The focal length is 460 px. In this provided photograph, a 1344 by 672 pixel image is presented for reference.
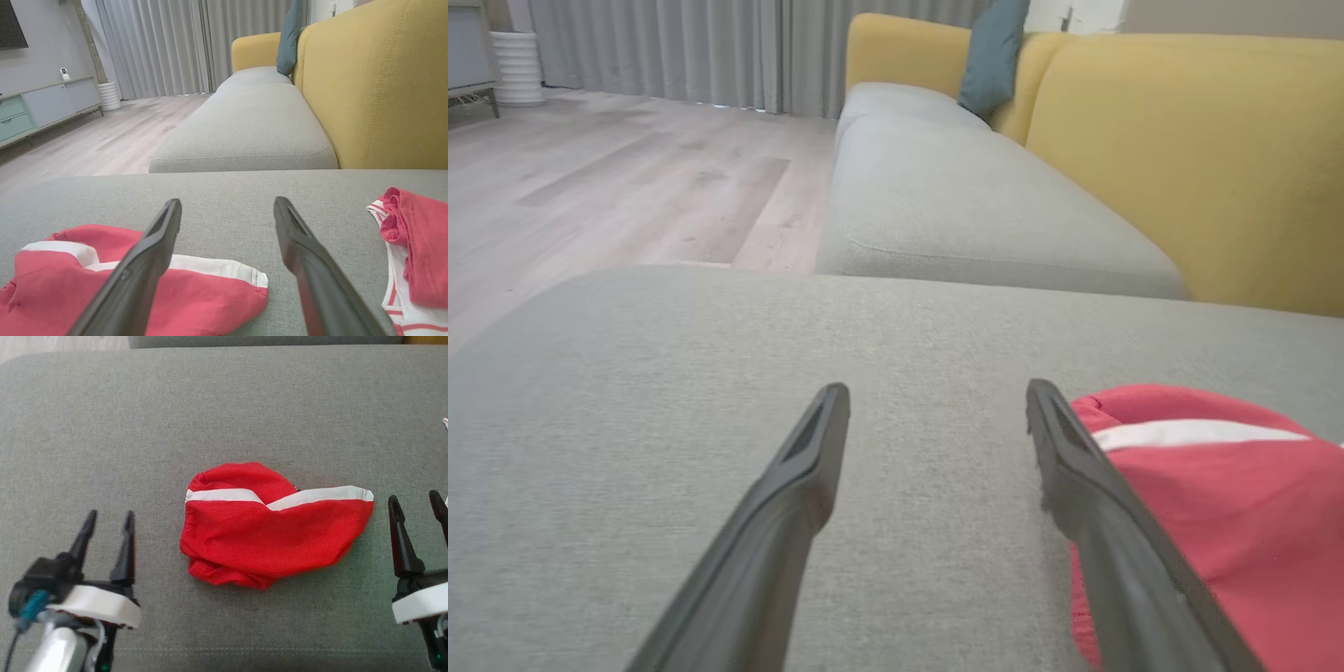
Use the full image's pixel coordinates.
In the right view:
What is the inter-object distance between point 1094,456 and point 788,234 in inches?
59.09

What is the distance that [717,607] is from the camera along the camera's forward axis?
5.6 centimetres

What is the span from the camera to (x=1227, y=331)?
40.5cm

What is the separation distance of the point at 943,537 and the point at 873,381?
4.60 inches

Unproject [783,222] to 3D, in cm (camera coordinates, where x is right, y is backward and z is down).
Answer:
(-37.4, -158.8, -38.1)

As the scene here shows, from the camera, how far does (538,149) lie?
78.78 inches

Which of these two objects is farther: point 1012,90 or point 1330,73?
point 1012,90

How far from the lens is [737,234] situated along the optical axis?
145.9cm

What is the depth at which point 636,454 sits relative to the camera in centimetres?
23.8

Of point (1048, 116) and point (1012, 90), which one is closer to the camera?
point (1048, 116)

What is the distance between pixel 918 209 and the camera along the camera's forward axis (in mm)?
682

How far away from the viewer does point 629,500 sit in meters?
0.216

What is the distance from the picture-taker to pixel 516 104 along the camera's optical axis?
266.0cm

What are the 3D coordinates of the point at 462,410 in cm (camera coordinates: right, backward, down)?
(-24.5, -26.6, 4.2)

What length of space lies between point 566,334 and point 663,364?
0.087 m

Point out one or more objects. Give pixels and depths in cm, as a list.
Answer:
- garment (1272,523): 14.6 cm

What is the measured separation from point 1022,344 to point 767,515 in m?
0.305

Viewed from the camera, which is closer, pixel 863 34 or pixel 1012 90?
pixel 1012 90
